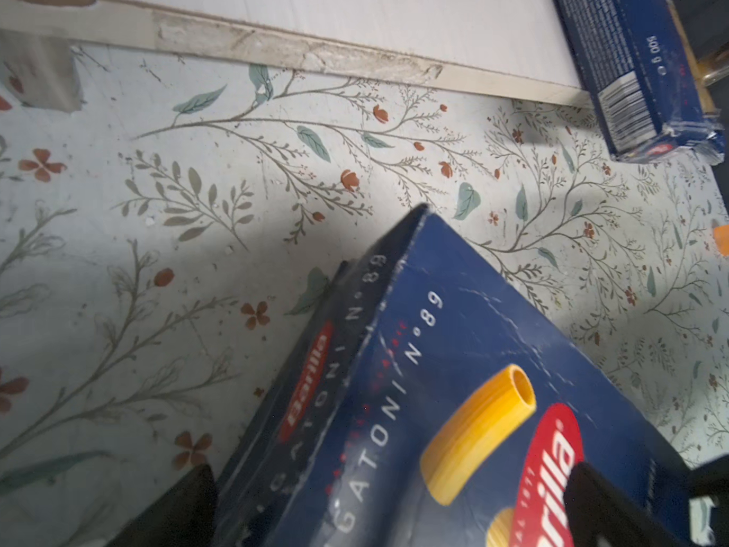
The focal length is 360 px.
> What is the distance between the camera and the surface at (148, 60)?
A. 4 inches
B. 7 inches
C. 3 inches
B. 7 inches
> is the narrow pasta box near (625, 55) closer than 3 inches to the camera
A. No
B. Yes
A. No
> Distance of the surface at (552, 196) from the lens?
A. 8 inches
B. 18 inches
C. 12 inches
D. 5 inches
C. 12 inches
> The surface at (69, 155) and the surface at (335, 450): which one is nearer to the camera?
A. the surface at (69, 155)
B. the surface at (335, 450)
B. the surface at (335, 450)
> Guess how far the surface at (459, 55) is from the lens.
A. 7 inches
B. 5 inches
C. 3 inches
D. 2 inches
A. 7 inches
